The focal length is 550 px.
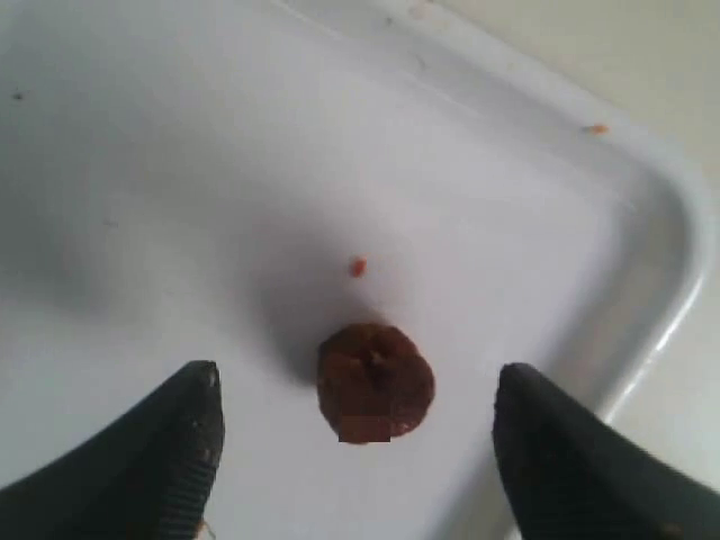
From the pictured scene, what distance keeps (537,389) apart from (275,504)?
9.5cm

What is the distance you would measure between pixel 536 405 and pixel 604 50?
3.48 inches

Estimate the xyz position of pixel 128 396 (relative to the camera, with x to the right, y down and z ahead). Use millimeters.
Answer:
(-63, 40, 153)

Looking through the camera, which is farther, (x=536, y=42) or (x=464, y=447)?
(x=464, y=447)

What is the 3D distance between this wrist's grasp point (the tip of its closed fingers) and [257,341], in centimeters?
4.1

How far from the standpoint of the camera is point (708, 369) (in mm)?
153

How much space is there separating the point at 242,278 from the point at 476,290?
0.062 metres

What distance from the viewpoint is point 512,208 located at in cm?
14.2

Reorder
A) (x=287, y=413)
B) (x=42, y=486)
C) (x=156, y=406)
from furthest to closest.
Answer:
(x=287, y=413) > (x=156, y=406) > (x=42, y=486)

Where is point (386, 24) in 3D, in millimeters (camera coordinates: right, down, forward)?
(6, -52, 128)

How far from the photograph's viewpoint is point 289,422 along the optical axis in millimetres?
156

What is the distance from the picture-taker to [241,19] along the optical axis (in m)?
0.131

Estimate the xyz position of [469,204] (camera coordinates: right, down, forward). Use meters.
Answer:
(0.028, -0.011, 0.141)

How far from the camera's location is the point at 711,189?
14.2 cm

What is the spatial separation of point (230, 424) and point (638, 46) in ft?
0.471

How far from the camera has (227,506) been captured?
162mm

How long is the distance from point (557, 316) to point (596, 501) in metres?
0.077

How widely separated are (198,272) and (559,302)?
3.75 inches

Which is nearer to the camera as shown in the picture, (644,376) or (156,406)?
(156,406)

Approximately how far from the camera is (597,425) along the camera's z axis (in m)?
0.091

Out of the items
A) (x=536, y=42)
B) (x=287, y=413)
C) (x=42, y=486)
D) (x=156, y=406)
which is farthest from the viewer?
(x=287, y=413)

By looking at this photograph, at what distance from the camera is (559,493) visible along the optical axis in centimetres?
8.8

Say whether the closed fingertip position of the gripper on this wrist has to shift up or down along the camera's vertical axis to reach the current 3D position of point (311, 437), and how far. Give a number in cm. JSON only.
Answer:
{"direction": "down", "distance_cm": 2.1}

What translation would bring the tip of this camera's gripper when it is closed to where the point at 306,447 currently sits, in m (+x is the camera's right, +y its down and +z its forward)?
(-0.014, 0.024, 0.037)

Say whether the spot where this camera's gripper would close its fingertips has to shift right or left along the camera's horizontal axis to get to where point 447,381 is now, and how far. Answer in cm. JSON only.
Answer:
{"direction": "right", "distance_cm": 2.5}

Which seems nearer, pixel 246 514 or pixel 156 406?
pixel 156 406

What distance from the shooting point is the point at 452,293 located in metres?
0.147
